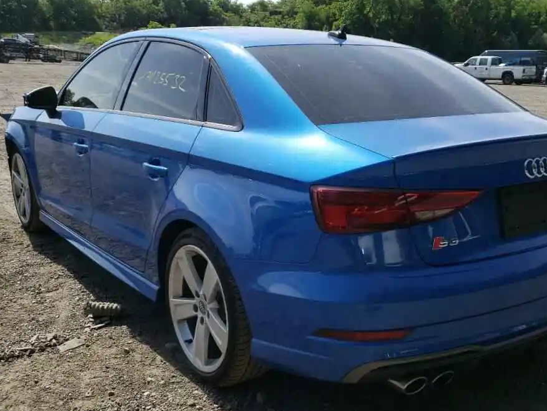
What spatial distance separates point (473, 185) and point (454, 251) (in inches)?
10.1

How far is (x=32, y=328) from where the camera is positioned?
3.92 metres

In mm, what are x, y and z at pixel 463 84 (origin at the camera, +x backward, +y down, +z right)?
(-3509, -635, 1000)

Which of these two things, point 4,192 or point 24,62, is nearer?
point 4,192

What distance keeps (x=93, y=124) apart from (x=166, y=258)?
3.83 feet

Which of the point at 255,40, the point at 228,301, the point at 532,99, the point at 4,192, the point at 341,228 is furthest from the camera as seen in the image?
the point at 532,99

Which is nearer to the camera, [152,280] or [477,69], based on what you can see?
[152,280]

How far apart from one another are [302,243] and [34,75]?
116 ft

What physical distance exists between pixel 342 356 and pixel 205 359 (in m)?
0.94

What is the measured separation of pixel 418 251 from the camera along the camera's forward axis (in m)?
2.40

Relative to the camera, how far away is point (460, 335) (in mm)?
2438

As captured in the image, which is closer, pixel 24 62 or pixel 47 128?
pixel 47 128

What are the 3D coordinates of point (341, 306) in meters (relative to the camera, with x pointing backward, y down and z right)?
(-2.41, 0.36, 0.24)

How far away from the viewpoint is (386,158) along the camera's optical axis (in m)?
2.40

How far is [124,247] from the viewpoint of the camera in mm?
3814

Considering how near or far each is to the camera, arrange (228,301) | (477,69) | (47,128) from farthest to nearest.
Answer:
(477,69), (47,128), (228,301)

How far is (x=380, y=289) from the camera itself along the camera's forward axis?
237cm

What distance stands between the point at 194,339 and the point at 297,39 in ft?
5.44

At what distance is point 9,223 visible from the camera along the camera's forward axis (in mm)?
6125

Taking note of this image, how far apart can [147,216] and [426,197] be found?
5.26 ft

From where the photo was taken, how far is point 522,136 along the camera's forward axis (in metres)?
2.65

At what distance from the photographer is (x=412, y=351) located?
7.88ft

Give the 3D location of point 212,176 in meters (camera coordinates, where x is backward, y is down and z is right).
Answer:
(-2.97, -0.12, -0.26)
